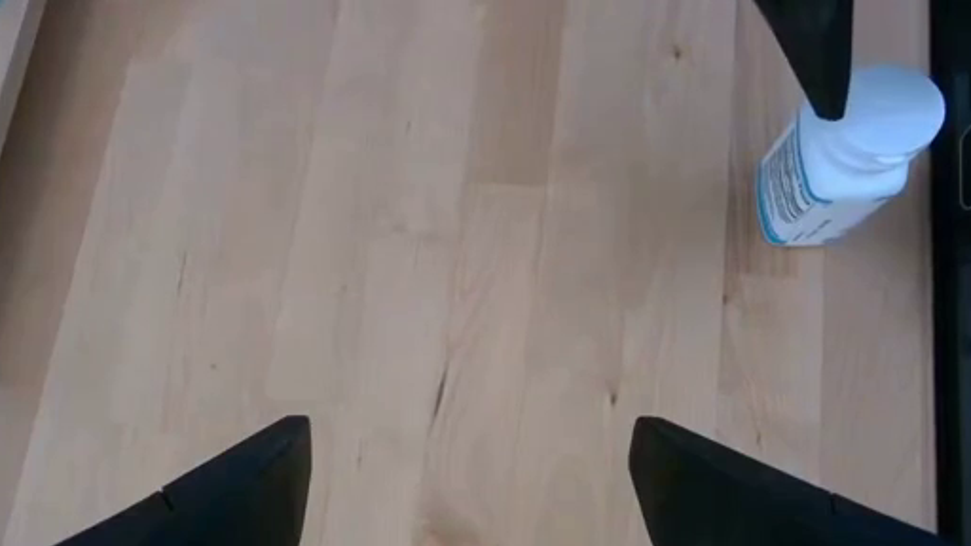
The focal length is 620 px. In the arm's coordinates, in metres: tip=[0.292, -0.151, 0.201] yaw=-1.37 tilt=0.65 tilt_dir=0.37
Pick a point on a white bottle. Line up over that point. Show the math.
White bottle: at (835, 163)
Going straight down, the gripper lands at: (487, 502)
Offset right in the picture ≈ 0.146 m
Offset up in the picture ≈ 0.127 m
Picture right, in the arm's axes = (cos(yaw), sin(yaw)) = (cos(-1.37), sin(-1.37)) = (0.199, -0.980)
Picture up, in the arm's axes = (-sin(yaw), cos(yaw)) = (0.980, 0.199)
Move = offset right × picture right + offset up × picture up = 0.146 × (0.199, -0.980) + 0.127 × (0.980, 0.199) = (0.154, -0.118) m
Target = tip + move = (0.292, -0.151) + (0.154, -0.118) = (0.446, -0.269) m
Length of the move = √(0.154² + (-0.118)²) = 0.194 m
Lined up already (within 0.02 m)? 0.194 ≥ 0.02, so no
